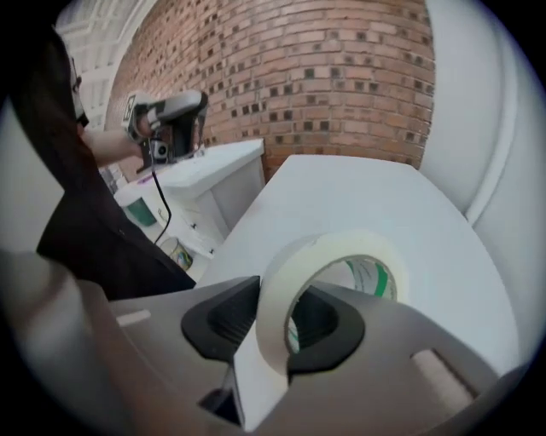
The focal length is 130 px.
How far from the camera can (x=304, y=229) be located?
233 mm

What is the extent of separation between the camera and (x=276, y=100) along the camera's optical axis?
1.656 ft

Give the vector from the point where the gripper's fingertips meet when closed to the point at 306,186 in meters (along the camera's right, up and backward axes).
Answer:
(0.094, 0.127, -0.243)

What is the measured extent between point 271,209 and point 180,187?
13.05 inches

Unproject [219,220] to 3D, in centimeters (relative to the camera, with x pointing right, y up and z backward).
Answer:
(-23.3, -3.2, -50.9)

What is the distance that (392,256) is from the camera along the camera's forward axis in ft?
0.24

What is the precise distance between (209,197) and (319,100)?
2.056 feet

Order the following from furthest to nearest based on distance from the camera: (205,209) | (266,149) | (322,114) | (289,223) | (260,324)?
(266,149), (322,114), (205,209), (289,223), (260,324)

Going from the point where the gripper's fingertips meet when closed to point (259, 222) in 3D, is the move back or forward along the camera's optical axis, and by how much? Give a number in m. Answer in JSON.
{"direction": "forward", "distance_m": 0.157}

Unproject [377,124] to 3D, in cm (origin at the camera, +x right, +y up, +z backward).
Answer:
(44.9, 39.3, -41.1)

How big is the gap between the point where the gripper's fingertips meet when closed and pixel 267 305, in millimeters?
36

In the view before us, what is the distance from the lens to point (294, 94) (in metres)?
0.46

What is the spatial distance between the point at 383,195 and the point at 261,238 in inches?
12.98

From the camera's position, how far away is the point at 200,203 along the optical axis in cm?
42.7

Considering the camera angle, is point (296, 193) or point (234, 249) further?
point (296, 193)

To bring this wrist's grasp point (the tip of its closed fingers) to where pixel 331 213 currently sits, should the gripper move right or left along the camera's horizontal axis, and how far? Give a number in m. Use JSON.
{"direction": "right", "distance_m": 0.124}

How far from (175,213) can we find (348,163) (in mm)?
843

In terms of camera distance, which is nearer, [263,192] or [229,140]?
[263,192]

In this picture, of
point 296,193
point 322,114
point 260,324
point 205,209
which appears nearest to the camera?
point 260,324

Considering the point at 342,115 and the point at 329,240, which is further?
the point at 342,115

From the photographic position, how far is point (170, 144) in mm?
172

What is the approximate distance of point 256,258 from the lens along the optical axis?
200 mm

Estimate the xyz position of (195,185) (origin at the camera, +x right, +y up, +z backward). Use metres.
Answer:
(-0.254, 0.090, -0.366)

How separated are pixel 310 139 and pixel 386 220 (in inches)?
20.85

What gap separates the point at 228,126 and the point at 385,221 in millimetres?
887

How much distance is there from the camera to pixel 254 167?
0.68m

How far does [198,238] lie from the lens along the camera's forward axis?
65.0 cm
